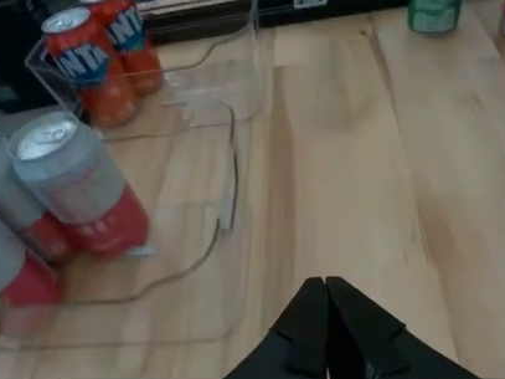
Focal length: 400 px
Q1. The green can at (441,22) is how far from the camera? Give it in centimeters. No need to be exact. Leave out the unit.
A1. 51

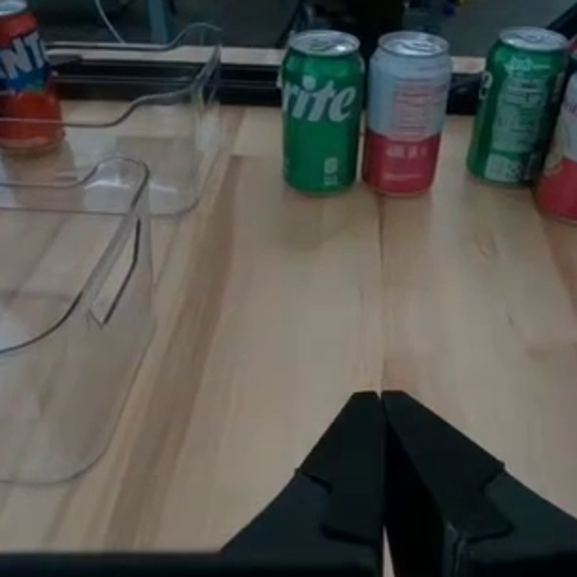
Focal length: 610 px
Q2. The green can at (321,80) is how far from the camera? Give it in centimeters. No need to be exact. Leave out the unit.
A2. 46

